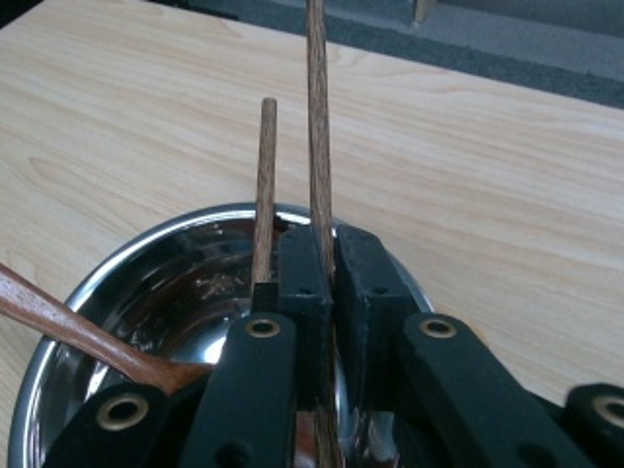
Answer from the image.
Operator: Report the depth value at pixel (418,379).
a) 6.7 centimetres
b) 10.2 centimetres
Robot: a
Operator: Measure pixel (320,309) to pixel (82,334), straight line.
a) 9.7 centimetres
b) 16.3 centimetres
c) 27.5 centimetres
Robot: a
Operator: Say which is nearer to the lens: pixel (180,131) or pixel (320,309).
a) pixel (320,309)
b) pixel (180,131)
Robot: a
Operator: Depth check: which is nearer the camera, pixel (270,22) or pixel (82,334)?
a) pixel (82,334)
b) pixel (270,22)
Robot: a
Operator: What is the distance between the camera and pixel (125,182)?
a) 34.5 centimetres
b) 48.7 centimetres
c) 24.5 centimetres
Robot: c
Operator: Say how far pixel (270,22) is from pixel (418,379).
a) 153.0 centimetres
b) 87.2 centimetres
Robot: a
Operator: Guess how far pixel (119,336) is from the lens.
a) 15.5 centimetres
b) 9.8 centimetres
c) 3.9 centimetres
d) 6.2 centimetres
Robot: a
